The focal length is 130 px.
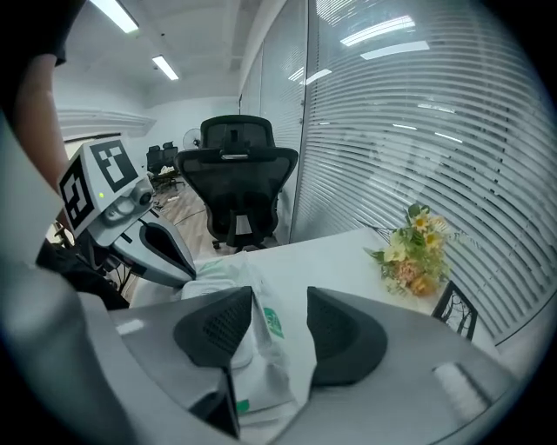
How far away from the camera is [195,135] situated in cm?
316.2

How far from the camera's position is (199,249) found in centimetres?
133.9

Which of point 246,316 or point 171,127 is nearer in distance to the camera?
point 246,316

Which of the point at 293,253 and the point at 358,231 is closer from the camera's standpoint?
the point at 293,253

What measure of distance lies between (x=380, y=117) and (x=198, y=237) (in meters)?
1.882

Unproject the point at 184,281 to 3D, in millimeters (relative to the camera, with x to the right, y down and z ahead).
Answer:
(-116, 73, 132)

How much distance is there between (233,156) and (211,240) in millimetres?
1315

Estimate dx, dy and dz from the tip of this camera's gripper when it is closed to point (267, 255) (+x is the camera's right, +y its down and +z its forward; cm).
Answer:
(-1.5, 1.1, 13.5)

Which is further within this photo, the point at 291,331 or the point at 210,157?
the point at 210,157

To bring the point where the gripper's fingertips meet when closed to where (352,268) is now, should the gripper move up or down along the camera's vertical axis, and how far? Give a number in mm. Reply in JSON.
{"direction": "down", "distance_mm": 38}

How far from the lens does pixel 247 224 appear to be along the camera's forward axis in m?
0.831

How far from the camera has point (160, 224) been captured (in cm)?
14.3

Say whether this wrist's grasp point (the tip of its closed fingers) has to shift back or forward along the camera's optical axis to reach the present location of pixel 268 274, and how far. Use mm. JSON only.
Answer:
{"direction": "forward", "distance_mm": 103}

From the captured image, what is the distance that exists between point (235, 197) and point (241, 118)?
1.261 feet

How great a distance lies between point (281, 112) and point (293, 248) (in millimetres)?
1165

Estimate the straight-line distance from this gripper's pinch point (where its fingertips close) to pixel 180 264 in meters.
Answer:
0.131

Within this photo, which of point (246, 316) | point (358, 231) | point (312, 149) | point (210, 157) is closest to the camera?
point (246, 316)

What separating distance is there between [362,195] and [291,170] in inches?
13.60

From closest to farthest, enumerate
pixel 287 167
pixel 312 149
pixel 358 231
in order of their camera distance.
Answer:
pixel 358 231 < pixel 287 167 < pixel 312 149

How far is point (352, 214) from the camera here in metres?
0.525

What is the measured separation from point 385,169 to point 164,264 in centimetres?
57.8

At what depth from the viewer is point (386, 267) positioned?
0.658 ft

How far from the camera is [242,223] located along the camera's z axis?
0.814m

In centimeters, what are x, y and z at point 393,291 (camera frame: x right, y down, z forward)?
(20.6, 12.6, 17.6)

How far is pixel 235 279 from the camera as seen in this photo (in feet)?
0.516

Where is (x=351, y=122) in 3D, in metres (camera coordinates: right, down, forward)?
(0.288, -0.397, 0.417)

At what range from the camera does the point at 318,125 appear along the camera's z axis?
0.596m
